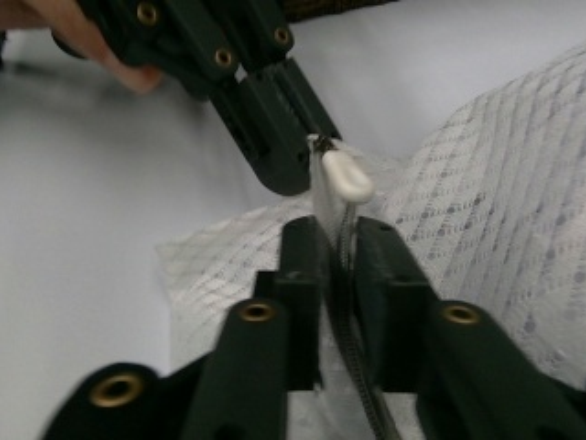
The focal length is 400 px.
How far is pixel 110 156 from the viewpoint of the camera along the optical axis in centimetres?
19.4

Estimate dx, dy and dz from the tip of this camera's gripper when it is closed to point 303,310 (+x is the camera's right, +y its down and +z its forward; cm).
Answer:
(-0.8, 0.9, -4.4)

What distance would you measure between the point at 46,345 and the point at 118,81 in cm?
15.6

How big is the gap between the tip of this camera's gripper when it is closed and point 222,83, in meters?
0.059

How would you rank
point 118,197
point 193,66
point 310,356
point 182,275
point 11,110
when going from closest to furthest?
point 310,356 → point 193,66 → point 182,275 → point 118,197 → point 11,110

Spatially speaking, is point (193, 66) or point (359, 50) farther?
point (359, 50)

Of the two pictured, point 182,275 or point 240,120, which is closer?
point 240,120

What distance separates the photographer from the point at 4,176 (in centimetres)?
19.1

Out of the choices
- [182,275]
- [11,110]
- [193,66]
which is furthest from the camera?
[11,110]

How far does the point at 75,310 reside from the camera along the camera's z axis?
0.147 meters

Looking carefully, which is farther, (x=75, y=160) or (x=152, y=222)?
(x=75, y=160)

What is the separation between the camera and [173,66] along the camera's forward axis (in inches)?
4.77

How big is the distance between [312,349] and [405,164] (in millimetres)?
124

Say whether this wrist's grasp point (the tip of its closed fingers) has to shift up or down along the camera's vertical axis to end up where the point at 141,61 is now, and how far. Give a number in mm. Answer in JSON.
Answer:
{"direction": "up", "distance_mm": 53}

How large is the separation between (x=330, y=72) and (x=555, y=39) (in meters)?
0.131

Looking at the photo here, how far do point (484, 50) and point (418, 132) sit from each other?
0.082m

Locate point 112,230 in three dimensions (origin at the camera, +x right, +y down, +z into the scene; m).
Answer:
(-0.076, 0.004, 0.168)

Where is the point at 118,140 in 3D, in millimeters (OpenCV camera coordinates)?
(-88, -40, 201)

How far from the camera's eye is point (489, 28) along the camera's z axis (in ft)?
0.773

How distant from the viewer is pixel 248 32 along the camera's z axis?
13.8cm

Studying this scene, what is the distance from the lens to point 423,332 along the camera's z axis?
0.065 metres

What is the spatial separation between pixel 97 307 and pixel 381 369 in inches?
4.62

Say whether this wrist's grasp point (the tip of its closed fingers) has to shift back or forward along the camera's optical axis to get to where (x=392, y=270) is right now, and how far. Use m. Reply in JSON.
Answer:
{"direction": "back", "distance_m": 0.043}

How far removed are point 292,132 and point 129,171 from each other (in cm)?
9.8

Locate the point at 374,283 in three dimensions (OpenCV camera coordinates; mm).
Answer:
(15, 11, 71)

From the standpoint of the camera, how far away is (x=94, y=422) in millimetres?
47

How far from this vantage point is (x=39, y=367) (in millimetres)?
135
